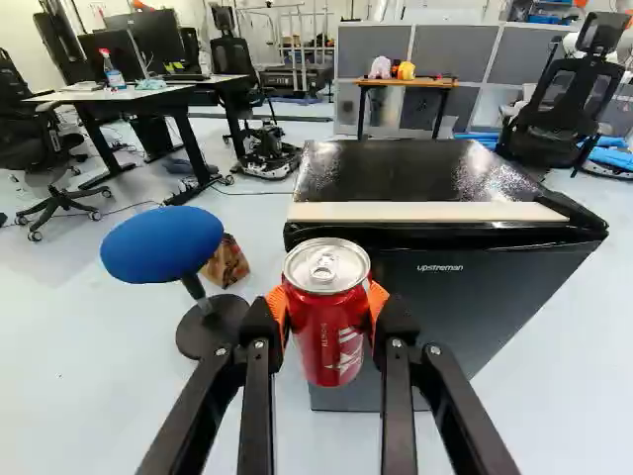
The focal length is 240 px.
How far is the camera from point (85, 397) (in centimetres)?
88.0

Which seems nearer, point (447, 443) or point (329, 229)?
point (447, 443)

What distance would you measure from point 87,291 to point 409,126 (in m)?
3.489

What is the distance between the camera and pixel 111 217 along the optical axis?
187.2 centimetres

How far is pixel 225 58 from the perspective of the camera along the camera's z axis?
7.149ft

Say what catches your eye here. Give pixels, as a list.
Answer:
- red drink can [326, 331]

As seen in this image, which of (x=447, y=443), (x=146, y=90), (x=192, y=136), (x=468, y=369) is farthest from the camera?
(x=192, y=136)

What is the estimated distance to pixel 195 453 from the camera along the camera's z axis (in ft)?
0.293

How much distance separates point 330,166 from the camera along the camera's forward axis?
0.514 meters

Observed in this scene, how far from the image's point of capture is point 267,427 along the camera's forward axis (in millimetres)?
89

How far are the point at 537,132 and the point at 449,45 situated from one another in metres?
1.581

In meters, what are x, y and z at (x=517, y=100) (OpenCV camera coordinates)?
(2.142, -1.636, 2.584)

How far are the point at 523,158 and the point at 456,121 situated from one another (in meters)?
1.309

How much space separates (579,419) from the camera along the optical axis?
798 mm

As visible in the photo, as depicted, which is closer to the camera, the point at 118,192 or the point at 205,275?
the point at 205,275

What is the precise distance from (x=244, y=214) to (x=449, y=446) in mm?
1905

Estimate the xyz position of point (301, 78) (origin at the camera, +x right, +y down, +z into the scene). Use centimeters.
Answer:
(-51.9, -356.4, 498.2)

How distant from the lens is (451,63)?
2.525 m
